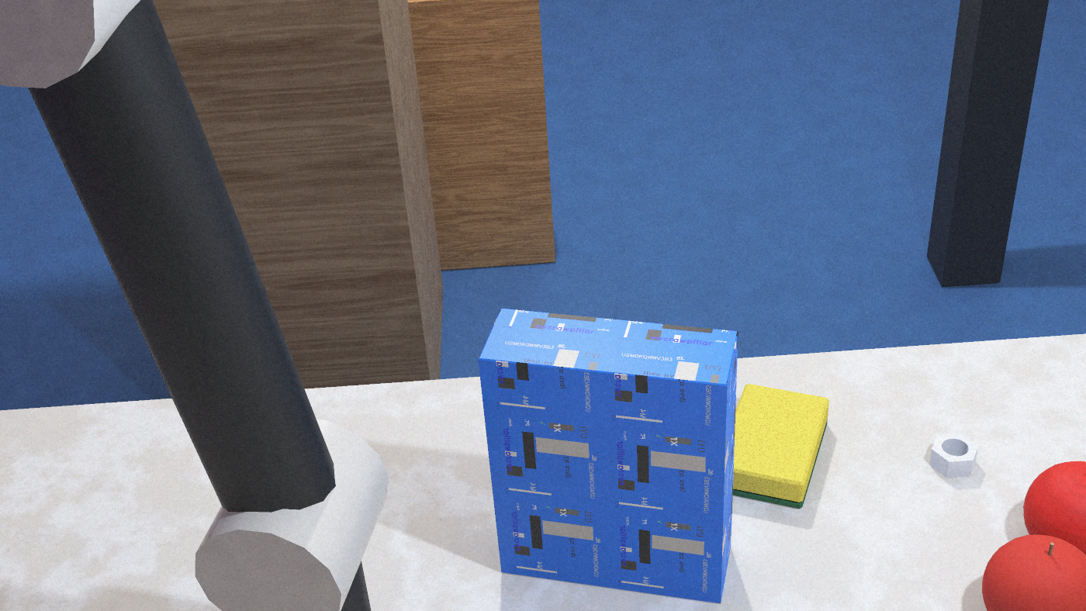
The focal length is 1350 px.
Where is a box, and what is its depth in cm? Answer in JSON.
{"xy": [611, 450], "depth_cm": 90.5}
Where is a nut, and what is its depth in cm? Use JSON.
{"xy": [956, 448], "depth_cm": 107.5}
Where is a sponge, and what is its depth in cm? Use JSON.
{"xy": [776, 443], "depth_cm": 106.1}
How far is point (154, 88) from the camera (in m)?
0.629
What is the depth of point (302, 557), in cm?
75.2
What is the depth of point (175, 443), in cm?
114.6
